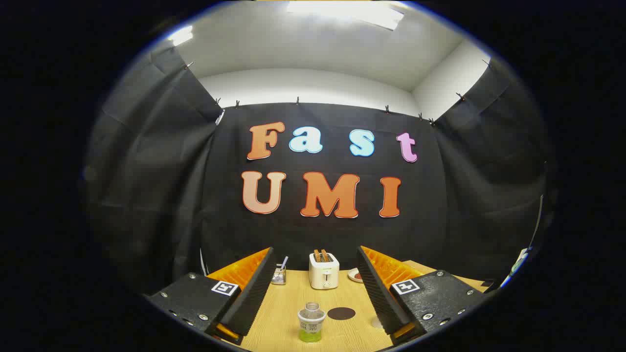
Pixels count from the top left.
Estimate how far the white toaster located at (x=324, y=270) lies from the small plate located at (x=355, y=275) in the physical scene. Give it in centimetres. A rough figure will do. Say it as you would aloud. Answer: Nineteen centimetres.
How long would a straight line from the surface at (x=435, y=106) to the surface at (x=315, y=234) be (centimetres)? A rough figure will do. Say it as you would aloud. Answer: Two hundred fifty centimetres.
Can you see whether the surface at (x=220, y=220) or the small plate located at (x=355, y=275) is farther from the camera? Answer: The surface at (x=220, y=220).
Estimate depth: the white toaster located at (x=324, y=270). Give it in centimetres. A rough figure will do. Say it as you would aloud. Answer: Fifty-four centimetres.
